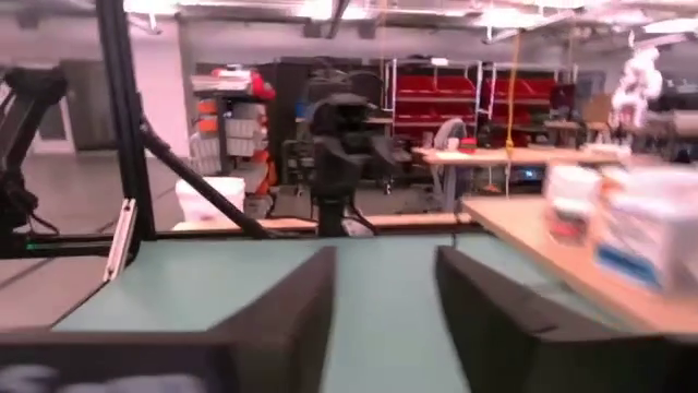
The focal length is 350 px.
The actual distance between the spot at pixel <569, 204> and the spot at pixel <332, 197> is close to 0.4 m.
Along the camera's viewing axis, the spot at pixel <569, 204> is 0.3 m out.
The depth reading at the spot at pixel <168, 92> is 4.3 m.
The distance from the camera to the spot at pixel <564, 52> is 4.6 m.
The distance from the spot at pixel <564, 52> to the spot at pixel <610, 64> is 0.6 m.
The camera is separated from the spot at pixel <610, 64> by 4.6 m.
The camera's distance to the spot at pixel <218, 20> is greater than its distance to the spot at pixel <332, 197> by 3.6 m.
